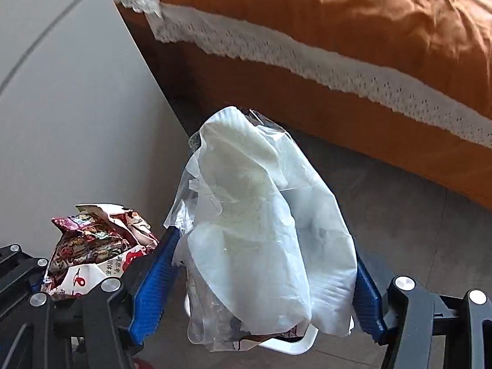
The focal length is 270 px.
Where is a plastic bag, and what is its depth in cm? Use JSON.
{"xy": [267, 251], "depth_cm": 8.1}
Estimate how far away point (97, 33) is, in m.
0.251
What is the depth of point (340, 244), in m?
0.087
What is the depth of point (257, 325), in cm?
7.5
